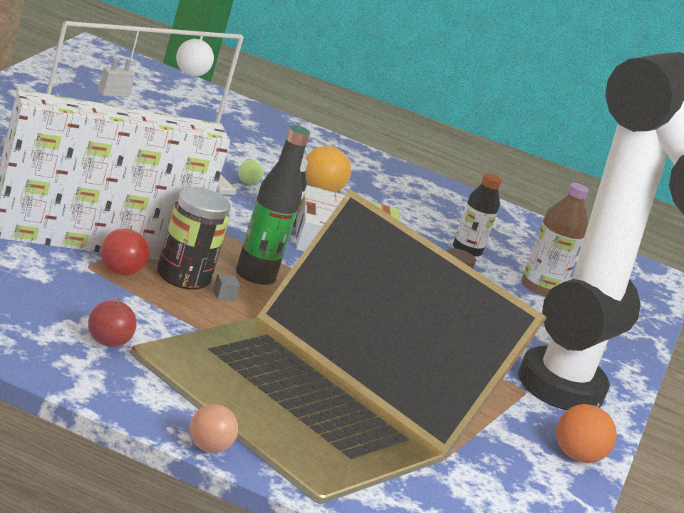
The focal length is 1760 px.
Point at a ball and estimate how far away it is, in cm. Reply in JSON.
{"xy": [194, 57], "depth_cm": 265.3}
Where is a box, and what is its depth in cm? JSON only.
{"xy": [100, 170], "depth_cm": 238.2}
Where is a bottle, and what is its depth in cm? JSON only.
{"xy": [557, 242], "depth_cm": 271.5}
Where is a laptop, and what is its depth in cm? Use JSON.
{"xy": [355, 356], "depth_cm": 229.6}
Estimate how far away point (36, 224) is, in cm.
239.6
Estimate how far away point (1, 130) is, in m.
2.717
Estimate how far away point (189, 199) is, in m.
2.379
